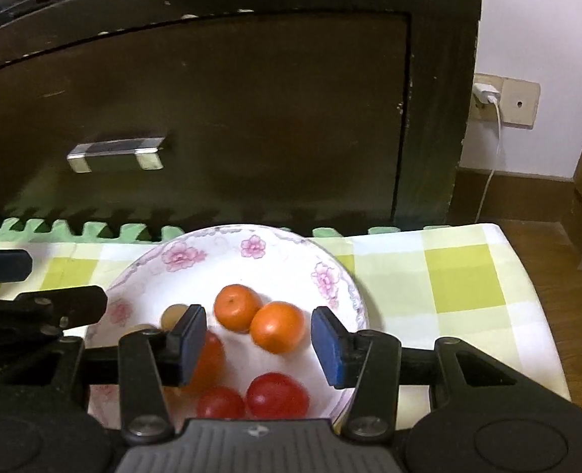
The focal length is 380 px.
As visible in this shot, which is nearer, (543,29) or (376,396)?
(376,396)

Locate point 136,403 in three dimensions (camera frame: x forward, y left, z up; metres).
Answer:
(0.063, 0.029, -0.032)

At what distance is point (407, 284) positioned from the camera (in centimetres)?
26.7

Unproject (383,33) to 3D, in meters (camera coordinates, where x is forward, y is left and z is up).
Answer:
(0.209, -0.061, 0.127)

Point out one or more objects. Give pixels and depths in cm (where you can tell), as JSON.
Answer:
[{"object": "brown fruit", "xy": [174, 316]}, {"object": "charger", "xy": [489, 97], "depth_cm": 55.1}, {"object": "oranges", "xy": [278, 327], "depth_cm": 21.7}, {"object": "bowl", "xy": [204, 253], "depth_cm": 28.1}]

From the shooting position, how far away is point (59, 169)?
1.014 ft

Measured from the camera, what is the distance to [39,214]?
354 mm

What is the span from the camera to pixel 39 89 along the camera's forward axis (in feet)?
0.826

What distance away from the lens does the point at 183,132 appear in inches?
10.78

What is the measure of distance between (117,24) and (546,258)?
2.671 feet

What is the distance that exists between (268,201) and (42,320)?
0.717 ft

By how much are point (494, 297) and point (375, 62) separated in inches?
7.28

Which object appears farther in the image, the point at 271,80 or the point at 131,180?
the point at 131,180

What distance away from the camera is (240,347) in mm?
239

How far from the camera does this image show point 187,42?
0.736 feet

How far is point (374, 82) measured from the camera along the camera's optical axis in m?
0.233

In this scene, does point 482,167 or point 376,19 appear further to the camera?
point 482,167

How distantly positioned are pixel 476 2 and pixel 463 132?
0.311 feet
